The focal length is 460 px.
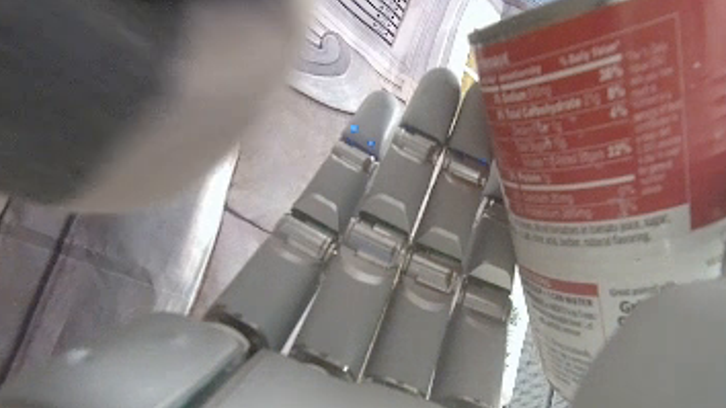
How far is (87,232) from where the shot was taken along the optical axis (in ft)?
1.54

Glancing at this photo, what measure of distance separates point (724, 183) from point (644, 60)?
31mm

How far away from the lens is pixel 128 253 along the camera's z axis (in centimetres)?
47.4

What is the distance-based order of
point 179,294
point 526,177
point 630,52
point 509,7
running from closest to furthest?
point 630,52
point 526,177
point 179,294
point 509,7

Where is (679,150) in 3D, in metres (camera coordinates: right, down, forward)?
(0.062, -0.010, 0.085)

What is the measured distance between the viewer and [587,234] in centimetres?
9.6

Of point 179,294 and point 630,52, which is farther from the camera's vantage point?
point 179,294

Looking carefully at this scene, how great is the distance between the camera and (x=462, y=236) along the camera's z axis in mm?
120

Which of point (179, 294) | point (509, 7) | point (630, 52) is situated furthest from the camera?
point (509, 7)

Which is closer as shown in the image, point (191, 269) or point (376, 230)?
point (376, 230)

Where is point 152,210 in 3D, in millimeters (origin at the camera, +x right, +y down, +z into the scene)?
(-204, 10, 486)

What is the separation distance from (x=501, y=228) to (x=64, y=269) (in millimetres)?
463

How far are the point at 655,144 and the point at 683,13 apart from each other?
0.02 meters

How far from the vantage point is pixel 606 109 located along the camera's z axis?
0.09 metres

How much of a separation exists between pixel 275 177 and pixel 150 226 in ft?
0.48

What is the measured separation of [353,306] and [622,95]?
6.9cm

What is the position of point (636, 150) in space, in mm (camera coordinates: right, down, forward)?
(54, -10, 87)

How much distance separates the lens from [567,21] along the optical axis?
8.5 cm

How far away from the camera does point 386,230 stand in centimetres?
11.6

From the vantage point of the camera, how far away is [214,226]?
20.03 inches

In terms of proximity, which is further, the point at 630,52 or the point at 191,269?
the point at 191,269

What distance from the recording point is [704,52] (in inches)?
3.14

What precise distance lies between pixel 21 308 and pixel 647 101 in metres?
0.52
